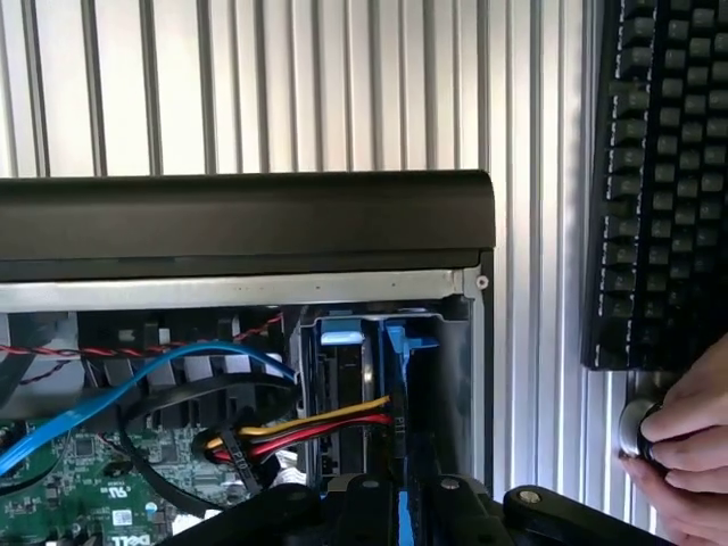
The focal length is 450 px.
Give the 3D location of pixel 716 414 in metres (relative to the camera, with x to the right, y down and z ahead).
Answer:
(0.217, 0.084, 0.273)

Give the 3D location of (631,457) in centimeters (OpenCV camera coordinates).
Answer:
(21.2, 14.2, 35.0)

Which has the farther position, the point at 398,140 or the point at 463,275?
the point at 398,140

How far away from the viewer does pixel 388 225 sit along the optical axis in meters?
0.163

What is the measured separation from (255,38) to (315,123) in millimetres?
73

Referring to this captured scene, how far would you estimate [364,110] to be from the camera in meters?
0.327

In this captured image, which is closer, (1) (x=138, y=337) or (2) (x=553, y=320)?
(1) (x=138, y=337)

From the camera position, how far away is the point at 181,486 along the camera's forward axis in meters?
0.319

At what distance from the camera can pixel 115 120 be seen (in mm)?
317

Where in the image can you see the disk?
[398,353]

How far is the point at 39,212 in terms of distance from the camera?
0.157 m

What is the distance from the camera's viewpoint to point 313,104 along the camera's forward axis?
32.4 cm

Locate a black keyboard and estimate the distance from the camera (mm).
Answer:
[667,170], 306 mm

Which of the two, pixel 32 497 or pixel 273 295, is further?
pixel 32 497

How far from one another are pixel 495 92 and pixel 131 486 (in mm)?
390

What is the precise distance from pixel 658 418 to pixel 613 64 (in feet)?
0.821

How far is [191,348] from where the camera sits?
20.6cm

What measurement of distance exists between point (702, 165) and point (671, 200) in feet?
0.117

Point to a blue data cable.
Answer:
(104, 399)

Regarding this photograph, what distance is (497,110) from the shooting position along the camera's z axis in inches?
13.09
